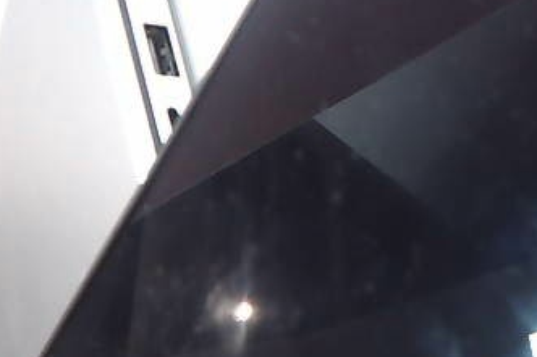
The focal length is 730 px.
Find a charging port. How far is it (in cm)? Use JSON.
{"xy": [160, 49], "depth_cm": 16.8}
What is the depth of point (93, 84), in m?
0.17
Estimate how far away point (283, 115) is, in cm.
10.9
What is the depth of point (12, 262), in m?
0.24
